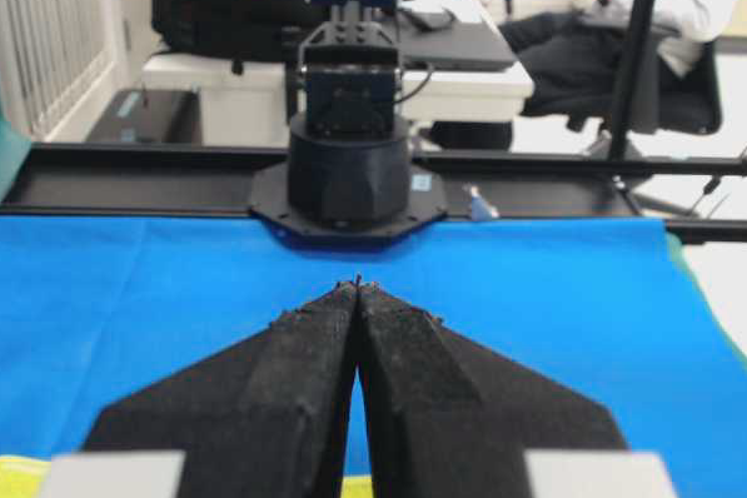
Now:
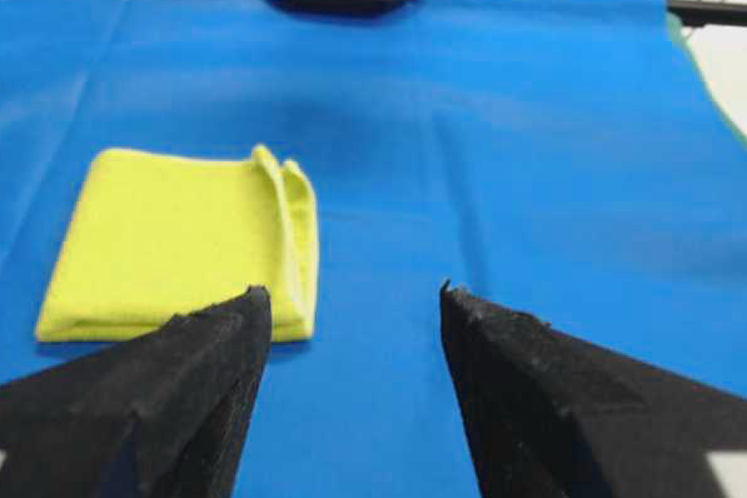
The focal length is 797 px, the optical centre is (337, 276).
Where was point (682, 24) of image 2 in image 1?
[681, 244]
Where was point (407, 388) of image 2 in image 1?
out of view
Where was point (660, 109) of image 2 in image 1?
[667, 340]
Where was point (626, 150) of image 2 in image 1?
[636, 390]
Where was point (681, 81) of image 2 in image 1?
[686, 307]
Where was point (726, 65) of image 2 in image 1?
[729, 285]
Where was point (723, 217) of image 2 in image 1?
[743, 464]
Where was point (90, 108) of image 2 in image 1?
[103, 366]
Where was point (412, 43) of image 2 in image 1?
[417, 277]
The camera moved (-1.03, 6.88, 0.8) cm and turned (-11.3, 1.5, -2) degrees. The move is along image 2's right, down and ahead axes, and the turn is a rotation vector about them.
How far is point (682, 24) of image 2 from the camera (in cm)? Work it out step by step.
Same point in image 1: (681, 244)
Lens distortion: small
With the camera's turn undone = (681, 244) rotated by (11.3, -1.5, 2) degrees = (669, 97)
Shift in y = 97 - 24 = 73 px
Pixels from centre = 97 - 276 = -179 px
Depth = (focal length * move down - pixels from centre * move ahead) / shift = (797 * 6.88 - (-179) * 0.8) / 73 = (5483.36 - (-143.2)) / 73 = 5626.56 / 73 = 77.1 cm
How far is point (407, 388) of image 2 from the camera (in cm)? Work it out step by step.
Same point in image 1: out of view, so can't triangulate
Depth by eye ~ 41.9 cm
